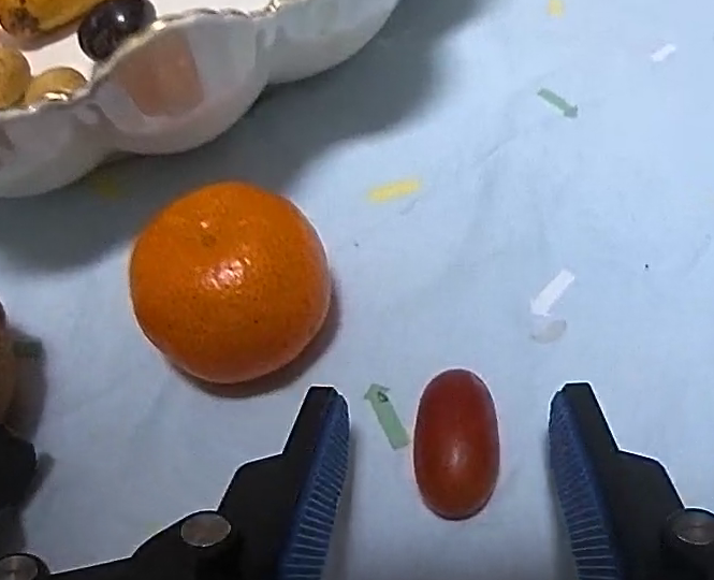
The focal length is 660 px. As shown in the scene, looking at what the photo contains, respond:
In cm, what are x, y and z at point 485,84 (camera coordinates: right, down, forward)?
(4.0, -6.5, 20.0)

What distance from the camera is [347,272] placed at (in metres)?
0.165

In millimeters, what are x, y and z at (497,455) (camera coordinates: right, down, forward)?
(27, 32, 124)

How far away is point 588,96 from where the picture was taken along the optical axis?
190mm

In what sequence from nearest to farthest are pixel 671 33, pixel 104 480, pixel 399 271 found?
pixel 104 480 < pixel 399 271 < pixel 671 33

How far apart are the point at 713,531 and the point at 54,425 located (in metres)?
0.143

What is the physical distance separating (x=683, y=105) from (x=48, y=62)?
23.6 cm

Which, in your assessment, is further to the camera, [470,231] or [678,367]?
[470,231]

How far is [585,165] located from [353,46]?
0.241ft

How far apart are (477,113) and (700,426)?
11.3cm

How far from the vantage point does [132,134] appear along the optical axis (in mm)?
152

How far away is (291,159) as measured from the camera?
0.630 feet

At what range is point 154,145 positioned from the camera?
0.535 feet

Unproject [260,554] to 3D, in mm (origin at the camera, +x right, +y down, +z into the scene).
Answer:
(-13, 35, 81)

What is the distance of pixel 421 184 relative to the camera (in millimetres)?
179

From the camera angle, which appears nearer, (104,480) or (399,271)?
(104,480)

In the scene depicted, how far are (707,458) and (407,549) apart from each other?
0.210ft

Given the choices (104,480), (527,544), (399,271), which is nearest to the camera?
(527,544)

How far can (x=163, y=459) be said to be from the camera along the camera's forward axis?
0.467ft

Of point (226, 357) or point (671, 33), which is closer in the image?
point (226, 357)

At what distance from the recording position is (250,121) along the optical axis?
0.204 meters

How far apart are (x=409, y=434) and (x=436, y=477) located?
1.7cm

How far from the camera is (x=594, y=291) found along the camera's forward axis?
0.491 ft
